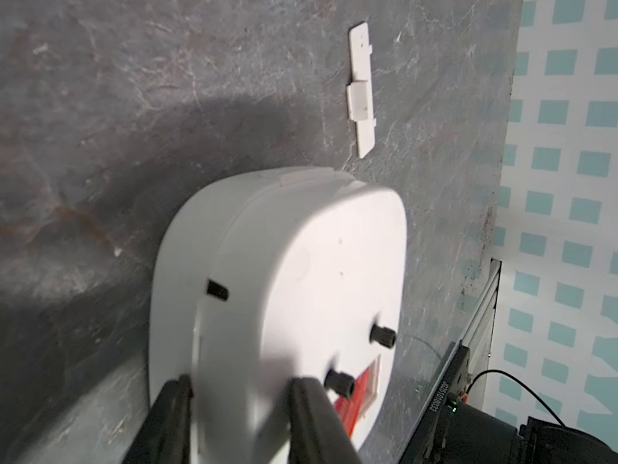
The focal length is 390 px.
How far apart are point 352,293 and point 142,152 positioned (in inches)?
2.85

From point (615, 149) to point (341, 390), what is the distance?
0.600 m

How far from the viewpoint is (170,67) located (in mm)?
93

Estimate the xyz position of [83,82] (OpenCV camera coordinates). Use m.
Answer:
(-0.049, -0.030, 0.074)

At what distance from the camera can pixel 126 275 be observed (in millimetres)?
95

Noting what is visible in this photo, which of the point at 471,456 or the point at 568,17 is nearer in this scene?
the point at 471,456

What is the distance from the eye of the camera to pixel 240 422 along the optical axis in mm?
92

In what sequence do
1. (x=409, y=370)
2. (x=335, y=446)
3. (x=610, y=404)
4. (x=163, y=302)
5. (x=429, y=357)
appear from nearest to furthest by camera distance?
(x=335, y=446), (x=163, y=302), (x=409, y=370), (x=429, y=357), (x=610, y=404)

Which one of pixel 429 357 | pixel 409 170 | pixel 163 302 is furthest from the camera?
pixel 429 357

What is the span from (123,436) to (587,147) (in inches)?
25.41

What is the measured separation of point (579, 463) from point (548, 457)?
0.064 ft

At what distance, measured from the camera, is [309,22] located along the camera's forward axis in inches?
5.52

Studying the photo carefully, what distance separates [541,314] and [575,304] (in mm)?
45

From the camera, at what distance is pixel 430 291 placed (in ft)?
1.182

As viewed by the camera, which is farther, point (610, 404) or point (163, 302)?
point (610, 404)

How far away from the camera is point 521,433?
42.6 cm

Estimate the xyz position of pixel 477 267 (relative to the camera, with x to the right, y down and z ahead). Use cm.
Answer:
(19.5, 3.5, 53.1)

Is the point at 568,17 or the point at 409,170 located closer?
the point at 409,170

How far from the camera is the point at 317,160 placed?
6.46 inches

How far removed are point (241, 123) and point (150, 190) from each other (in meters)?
0.038

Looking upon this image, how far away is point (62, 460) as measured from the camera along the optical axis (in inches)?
3.58

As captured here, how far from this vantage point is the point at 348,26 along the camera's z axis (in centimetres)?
16.5

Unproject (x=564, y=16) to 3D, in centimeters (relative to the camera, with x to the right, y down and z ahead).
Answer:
(31.8, -26.1, 54.4)
